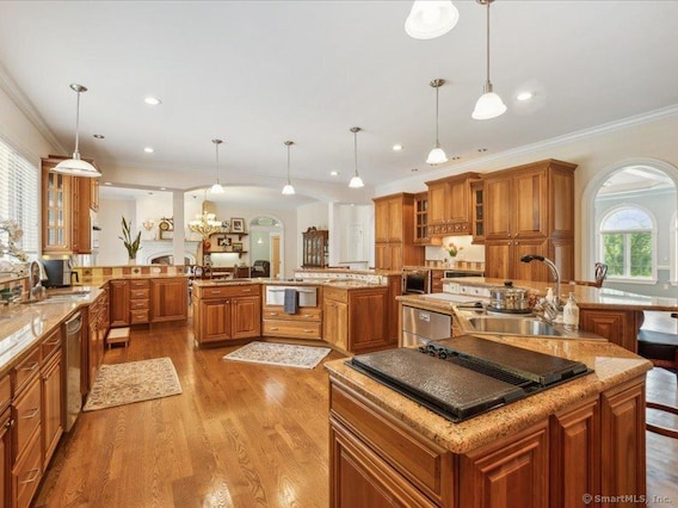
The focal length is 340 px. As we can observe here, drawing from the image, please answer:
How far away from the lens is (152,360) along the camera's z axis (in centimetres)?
402

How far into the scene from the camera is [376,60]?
107 inches

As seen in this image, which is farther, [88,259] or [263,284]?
[88,259]

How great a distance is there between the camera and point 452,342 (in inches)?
61.8

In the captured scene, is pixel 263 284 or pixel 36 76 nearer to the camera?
pixel 36 76

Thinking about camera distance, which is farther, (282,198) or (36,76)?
(282,198)

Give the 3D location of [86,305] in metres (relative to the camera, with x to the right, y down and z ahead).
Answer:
(-2.11, 0.43, 2.75)

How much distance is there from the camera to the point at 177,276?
19.3ft

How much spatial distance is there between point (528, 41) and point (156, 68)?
2.89 metres

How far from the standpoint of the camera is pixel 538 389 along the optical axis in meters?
1.10

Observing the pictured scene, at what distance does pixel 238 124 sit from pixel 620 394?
4091mm

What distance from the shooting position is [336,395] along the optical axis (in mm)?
1297

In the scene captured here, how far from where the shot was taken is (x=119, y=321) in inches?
213

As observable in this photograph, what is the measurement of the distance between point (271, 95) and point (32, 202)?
10.1ft

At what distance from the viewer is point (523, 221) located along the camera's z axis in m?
4.56

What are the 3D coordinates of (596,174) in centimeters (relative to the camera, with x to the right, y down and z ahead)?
(321, -100, 440)

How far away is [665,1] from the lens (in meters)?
2.18

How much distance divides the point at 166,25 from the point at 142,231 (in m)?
8.01

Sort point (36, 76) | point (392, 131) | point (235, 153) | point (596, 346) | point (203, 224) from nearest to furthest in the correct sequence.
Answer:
point (596, 346)
point (36, 76)
point (392, 131)
point (235, 153)
point (203, 224)

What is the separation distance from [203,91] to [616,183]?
8.80 meters

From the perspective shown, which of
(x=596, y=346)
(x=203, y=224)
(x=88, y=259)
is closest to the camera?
(x=596, y=346)

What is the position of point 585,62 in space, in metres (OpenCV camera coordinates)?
(1.99, -1.55, 2.83)

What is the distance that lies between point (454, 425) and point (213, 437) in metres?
2.14
